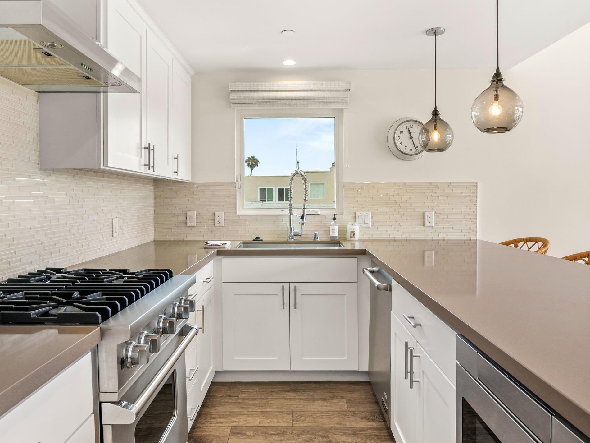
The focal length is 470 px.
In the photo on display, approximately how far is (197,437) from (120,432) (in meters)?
1.20

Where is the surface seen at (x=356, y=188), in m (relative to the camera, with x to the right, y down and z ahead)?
(0.49, -0.27, 3.74)

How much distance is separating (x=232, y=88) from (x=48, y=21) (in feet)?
8.21

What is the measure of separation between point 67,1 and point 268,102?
1970mm

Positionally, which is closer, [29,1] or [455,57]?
[29,1]

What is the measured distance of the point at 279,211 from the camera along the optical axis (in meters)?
3.78

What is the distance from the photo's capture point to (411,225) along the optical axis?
374 cm

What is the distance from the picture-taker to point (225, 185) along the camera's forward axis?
3.73 m

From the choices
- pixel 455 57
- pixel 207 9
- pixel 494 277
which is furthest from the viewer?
pixel 455 57

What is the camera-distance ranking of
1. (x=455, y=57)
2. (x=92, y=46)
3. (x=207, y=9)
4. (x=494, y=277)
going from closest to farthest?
(x=92, y=46), (x=494, y=277), (x=207, y=9), (x=455, y=57)

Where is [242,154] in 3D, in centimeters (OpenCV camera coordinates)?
(-44, -56, 380)

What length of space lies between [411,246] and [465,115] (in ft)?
4.29

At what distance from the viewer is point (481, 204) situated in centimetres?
377

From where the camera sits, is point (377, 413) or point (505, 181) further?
point (505, 181)

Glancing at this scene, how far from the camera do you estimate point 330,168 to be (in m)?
3.82

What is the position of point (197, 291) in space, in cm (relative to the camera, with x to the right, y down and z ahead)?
(-50, 35, 241)

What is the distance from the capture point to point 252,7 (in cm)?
237

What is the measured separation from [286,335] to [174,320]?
1525 mm

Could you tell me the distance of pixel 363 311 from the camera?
299cm

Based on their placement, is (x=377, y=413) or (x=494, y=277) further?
(x=377, y=413)

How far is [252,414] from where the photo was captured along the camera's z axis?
8.60 feet

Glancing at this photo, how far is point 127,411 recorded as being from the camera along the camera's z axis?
48.6 inches

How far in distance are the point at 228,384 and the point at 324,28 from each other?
2282 millimetres
